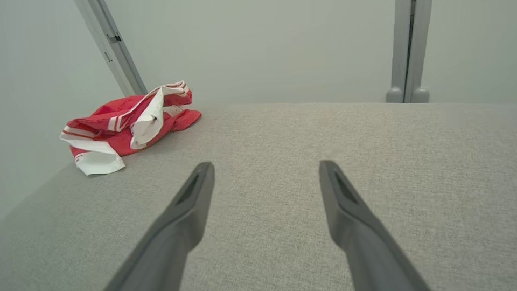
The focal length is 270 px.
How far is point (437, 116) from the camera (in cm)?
38.4
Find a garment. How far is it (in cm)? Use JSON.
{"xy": [114, 129], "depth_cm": 46.1}
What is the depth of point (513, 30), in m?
0.56
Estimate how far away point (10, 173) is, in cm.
71.4
